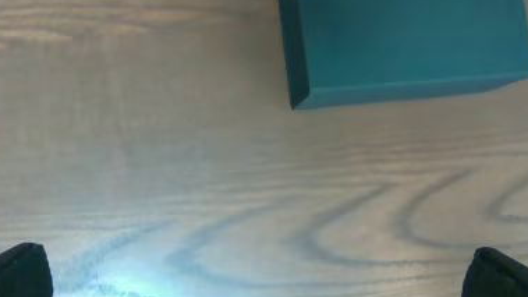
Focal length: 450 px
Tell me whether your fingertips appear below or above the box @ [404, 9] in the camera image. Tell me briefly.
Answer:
The fingertips appear below the box @ [404, 9] in the camera image.
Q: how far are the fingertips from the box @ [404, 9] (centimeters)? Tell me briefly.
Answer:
roughly 33.0 centimeters
